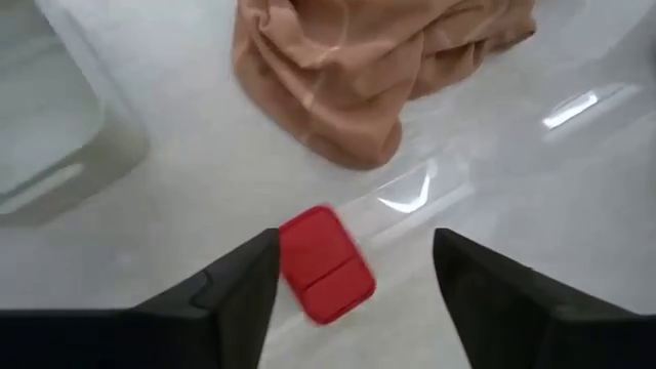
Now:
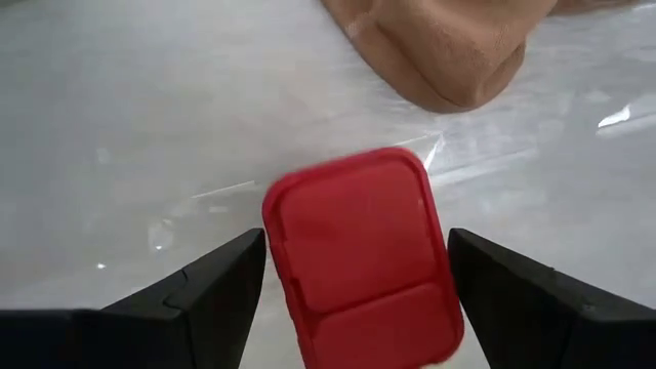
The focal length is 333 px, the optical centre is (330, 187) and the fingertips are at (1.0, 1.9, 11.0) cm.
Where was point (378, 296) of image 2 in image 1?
[332, 271]
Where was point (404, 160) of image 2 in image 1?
[325, 209]
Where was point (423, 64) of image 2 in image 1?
[345, 149]
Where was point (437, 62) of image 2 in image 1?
[352, 146]
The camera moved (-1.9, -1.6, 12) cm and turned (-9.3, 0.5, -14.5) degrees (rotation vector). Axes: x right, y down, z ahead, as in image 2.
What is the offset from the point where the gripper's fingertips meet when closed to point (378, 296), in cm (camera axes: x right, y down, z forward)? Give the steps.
Same point in image 1: (332, 271)
Lens distortion: small
Corrected for the turn = (332, 271) rotated by (9.3, -0.5, 14.5) degrees = (315, 213)
Parallax in y = 213 − 296 = -83 px
Pixels from centre = 213 − 187 = 26 px
Depth = (focal length × move down − pixels from centre × move ahead) ÷ parallax = (333 × (-1.6) − 26 × 12) ÷ (-83) = (-532.8 − 312) ÷ (-83) = -844.8 ÷ (-83) = 10.2 cm
Right of the camera = (x − centre x) × depth ÷ focal length = (378 − 330) × 10.2 ÷ 333 = 1.5 cm
Down from the camera = (y − centre y) × depth ÷ focal length = (296 − 187) × 10.2 ÷ 333 = 3.3 cm
Offset = (right, down, depth) − fingertips = (1.5, 3.3, 10.2) − (1.0, 1.9, 11.0) = (0.5, 1.4, -0.8) cm
Is that point where the fingertips would close? maybe
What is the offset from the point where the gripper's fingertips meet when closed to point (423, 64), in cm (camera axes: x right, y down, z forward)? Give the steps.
Same point in image 1: (345, 149)
Lens distortion: small
Corrected for the turn = (345, 149) rotated by (9.3, -0.5, 14.5) degrees = (359, 98)
Parallax in x = 359 − 423 = -64 px
Pixels from centre = 359 − 330 = 29 px
Depth = (focal length × move right − pixels from centre × move ahead) ÷ parallax = (333 × (-1.9) − 29 × 12) ÷ (-64) = (-632.7 − 348) ÷ (-64) = -980.7 ÷ (-64) = 15.3 cm
Right of the camera = (x − centre x) × depth ÷ focal length = (423 − 330) × 15.3 ÷ 333 = 4.3 cm
Down from the camera = (y − centre y) × depth ÷ focal length = (64 − 187) × 15.3 ÷ 333 = -5.7 cm
Offset = (right, down, depth) − fingertips = (4.3, -5.7, 15.3) − (1.0, 1.9, 11.0) = (3.3, -7.6, 4.3) cm
Is that point where the fingertips would close? no
